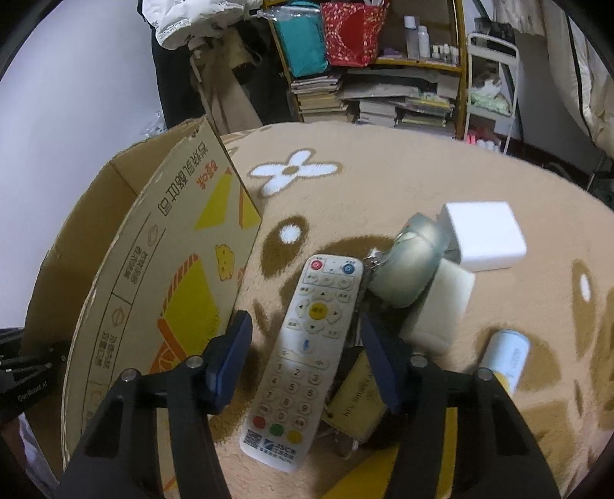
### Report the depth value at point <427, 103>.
Estimated at 671 mm.

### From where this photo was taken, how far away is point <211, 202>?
Around 142 mm.

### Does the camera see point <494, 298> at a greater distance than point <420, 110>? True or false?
False.

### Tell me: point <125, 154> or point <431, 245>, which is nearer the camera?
Point <431, 245> is nearer.

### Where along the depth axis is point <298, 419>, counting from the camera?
The camera is 108 mm from point <298, 419>.

